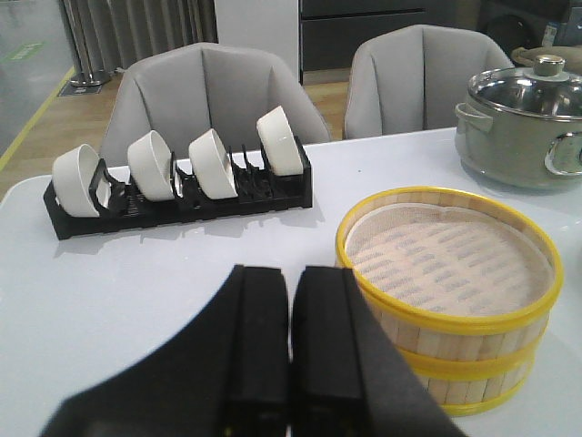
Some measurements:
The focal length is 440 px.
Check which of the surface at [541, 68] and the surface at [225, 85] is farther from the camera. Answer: the surface at [225, 85]
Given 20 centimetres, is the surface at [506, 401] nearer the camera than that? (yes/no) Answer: no
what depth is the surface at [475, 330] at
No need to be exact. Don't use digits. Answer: thirty-seven centimetres
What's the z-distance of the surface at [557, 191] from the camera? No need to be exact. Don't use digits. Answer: seventy-six centimetres
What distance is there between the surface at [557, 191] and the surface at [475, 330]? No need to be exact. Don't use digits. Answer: fifty centimetres
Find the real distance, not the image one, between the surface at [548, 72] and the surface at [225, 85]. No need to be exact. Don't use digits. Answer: sixty-three centimetres
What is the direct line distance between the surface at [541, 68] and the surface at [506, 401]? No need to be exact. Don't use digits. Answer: fifty-five centimetres
